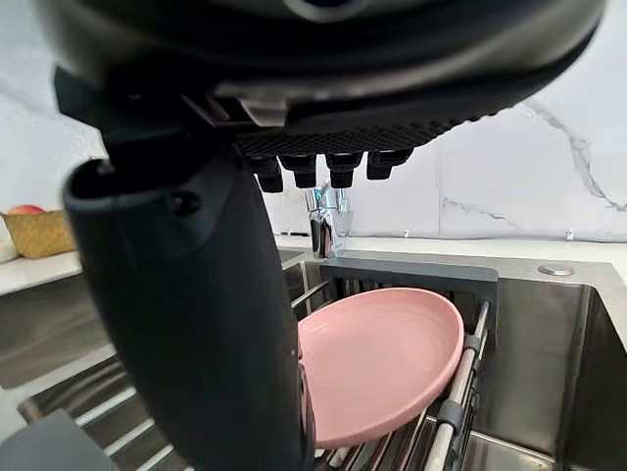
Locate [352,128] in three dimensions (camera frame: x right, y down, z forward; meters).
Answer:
(0.007, -0.023, 0.062)

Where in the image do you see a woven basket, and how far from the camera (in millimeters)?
(40, 233), 744 millimeters

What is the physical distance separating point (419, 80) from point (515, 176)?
0.43 meters

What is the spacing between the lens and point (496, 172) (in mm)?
411

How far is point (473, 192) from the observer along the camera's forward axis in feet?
1.42

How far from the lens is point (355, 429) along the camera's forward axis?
185mm

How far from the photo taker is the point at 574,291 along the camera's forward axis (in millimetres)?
269

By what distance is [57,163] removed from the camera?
0.85 metres

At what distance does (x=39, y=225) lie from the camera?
741 millimetres

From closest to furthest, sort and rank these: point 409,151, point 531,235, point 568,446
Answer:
point 409,151, point 568,446, point 531,235

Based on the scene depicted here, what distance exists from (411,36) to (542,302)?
1.059 feet

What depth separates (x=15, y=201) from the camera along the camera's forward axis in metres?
0.78

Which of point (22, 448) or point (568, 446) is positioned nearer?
point (22, 448)

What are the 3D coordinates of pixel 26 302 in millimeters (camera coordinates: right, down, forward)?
(-488, 105, 487)

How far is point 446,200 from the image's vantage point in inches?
17.87

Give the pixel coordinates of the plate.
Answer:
[388, 357]

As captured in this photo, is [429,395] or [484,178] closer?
[429,395]

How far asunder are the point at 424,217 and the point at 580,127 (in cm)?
21.5

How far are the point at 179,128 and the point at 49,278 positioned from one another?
0.67m
